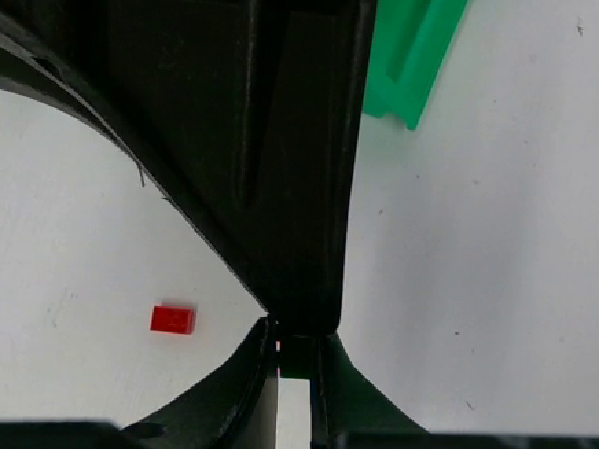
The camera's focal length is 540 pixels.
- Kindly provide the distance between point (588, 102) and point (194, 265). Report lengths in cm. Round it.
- About 29cm
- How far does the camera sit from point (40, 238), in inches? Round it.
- About 15in
